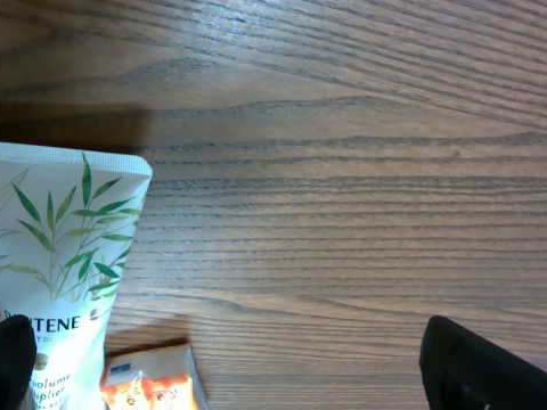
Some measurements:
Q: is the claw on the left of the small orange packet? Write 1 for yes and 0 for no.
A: 0
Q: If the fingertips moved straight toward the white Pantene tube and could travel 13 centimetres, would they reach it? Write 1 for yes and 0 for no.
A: 1
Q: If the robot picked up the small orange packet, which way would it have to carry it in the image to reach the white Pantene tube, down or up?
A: up
